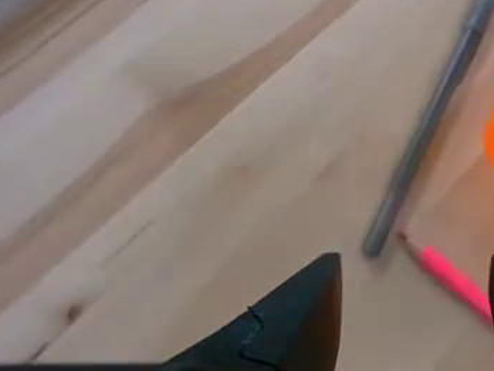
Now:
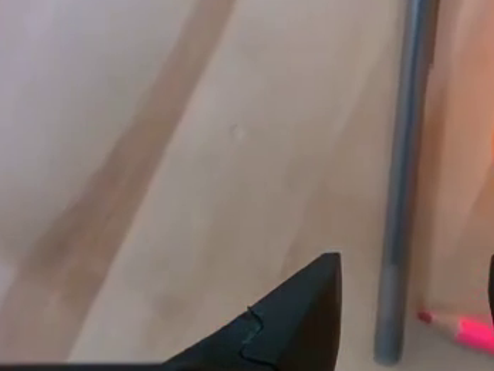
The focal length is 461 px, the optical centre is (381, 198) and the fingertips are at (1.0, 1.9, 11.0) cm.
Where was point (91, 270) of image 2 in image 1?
[198, 124]
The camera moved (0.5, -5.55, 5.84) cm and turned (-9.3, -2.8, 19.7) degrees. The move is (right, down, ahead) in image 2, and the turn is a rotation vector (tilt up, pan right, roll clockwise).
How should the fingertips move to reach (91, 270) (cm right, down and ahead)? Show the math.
In image 1: (198, 124)
Lens distortion: small
Without the rotation = (198, 124) rotated by (9.3, 2.8, -19.7) degrees = (191, 112)
Disparity in y = 112 - 270 = -158 px
Pixels from centre = 112 - 198 = -86 px
Depth = (focal length * move down - pixels from centre * move ahead) / disparity = (461 * (-5.55) - (-86) * 5.84) / (-158) = (-2558.55 - (-502.24)) / (-158) = -2056.31 / (-158) = 13.0 cm
Right of the camera = (x - centre x) * depth / focal length = (91 - 381) * 13.0 / 461 = -8.2 cm
Down from the camera = (y - centre y) * depth / focal length = (270 - 198) * 13.0 / 461 = 2.0 cm
From the fingertips = (right, down, depth) - fingertips = (-8.2, 2.0, 13.0) - (1.0, 1.9, 11.0) = (-9.2, 0.1, 2.0) cm
Between the fingers? no
